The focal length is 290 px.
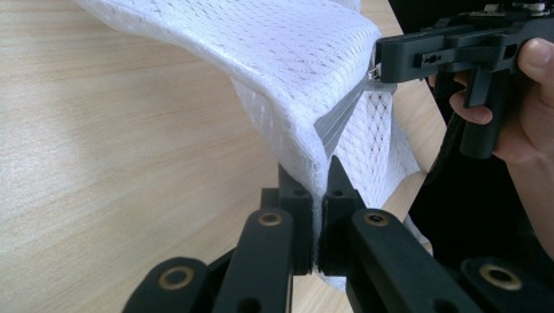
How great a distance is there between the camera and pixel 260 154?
0.594ft

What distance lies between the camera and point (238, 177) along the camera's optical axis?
167 mm

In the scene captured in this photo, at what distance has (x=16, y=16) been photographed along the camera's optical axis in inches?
4.54

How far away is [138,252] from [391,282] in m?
0.108

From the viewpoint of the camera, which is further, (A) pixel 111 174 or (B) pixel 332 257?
(A) pixel 111 174

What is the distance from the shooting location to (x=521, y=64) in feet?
0.551

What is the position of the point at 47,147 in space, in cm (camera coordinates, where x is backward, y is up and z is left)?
(-11.1, 0.3, 8.8)

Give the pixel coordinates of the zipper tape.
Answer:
(339, 118)

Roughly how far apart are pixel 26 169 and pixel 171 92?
69 mm

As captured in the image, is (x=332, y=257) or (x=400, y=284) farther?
(x=332, y=257)

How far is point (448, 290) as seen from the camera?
4.9 centimetres

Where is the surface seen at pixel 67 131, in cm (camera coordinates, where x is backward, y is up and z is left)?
(-11.6, 1.0, 8.4)

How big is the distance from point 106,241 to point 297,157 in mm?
86

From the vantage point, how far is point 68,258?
4.21 inches

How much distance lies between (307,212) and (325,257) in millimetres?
14

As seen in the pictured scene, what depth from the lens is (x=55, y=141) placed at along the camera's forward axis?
11.3cm

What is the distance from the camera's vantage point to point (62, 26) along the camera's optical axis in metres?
0.125

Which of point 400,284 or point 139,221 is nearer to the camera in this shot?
point 400,284
